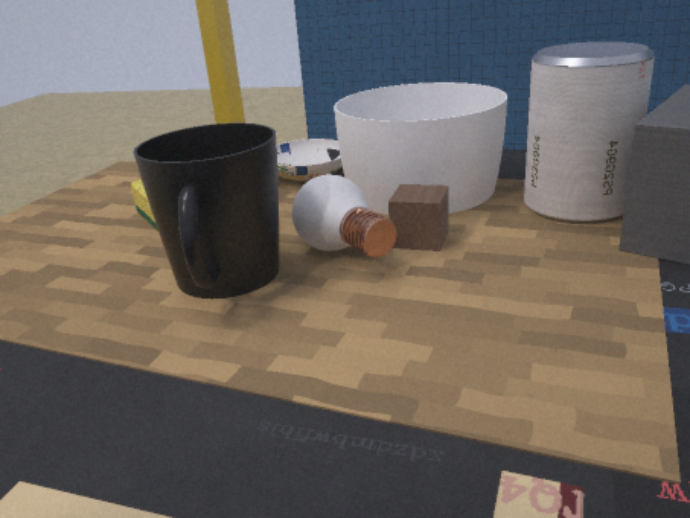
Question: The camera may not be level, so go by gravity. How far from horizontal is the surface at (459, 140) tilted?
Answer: approximately 88°

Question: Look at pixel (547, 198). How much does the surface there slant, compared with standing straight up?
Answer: approximately 0°

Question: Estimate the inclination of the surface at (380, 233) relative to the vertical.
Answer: approximately 0°

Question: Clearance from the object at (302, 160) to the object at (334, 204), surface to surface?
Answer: approximately 9.6 cm

